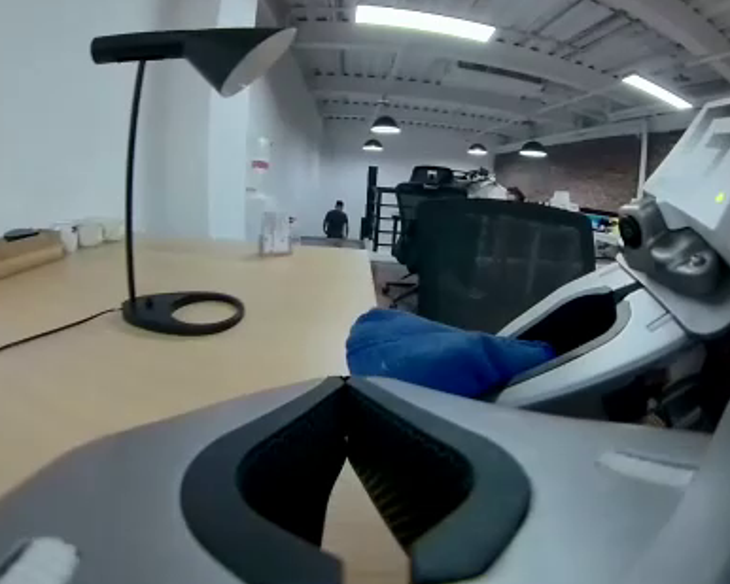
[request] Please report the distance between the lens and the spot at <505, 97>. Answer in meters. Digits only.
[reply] 3.96
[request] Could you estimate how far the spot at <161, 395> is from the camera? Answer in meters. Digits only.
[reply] 0.28
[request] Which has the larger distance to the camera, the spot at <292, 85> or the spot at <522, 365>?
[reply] spot at <292, 85>
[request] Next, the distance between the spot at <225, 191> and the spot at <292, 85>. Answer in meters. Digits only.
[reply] 2.75
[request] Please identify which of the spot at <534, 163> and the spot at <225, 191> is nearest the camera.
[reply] spot at <225, 191>
